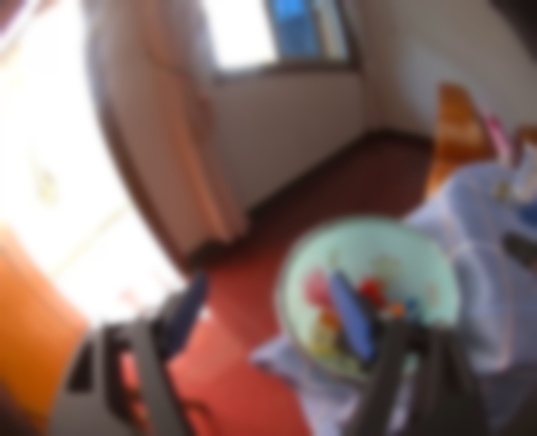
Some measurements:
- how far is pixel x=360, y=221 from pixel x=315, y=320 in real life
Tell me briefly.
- About 182 mm apart.
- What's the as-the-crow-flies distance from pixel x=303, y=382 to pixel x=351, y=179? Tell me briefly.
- Approximately 1530 mm.
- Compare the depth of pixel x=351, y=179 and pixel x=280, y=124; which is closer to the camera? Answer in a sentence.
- It's pixel x=280, y=124.
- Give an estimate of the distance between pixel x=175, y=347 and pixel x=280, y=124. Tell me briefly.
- About 1317 mm apart.
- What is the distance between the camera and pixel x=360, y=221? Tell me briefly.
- Estimated at 276 mm.
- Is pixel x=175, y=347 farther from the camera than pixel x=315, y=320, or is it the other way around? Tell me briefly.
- Looks like pixel x=315, y=320.
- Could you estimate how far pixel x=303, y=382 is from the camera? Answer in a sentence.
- It's roughly 288 mm from the lens.
